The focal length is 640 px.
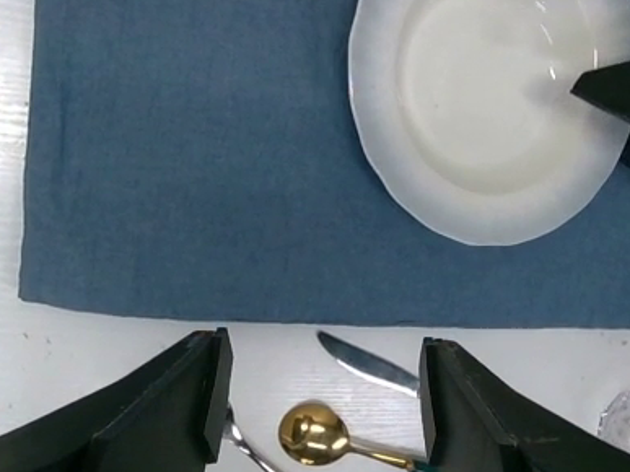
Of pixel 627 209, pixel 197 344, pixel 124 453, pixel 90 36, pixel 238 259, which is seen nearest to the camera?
pixel 124 453

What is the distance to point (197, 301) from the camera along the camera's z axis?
38.0 centimetres

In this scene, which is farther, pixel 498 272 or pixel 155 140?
pixel 498 272

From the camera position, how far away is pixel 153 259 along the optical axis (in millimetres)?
368

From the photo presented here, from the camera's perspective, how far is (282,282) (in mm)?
394

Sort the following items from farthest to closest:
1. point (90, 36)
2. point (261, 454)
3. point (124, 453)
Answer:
point (261, 454) > point (90, 36) > point (124, 453)

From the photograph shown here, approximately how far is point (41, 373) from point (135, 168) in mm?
128

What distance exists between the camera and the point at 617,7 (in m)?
0.409

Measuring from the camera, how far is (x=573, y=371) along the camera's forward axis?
1.621ft

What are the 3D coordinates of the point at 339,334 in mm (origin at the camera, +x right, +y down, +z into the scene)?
(16, 66, 421)

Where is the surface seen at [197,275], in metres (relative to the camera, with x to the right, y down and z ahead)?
(-0.068, 0.024, 0.377)

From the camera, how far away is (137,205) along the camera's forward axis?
36.2cm

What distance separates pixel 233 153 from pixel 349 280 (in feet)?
0.353

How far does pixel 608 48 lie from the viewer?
416mm

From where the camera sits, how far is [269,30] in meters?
0.370

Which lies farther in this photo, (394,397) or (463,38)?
(394,397)

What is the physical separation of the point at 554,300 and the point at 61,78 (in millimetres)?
359

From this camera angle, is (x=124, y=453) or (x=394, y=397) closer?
(x=124, y=453)

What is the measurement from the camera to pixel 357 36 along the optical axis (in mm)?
360

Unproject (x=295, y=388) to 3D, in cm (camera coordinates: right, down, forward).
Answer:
(-1.3, 10.0, 41.6)

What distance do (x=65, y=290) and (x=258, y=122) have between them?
0.465 feet

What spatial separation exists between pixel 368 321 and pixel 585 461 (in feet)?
1.135

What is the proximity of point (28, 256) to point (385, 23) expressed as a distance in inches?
9.19
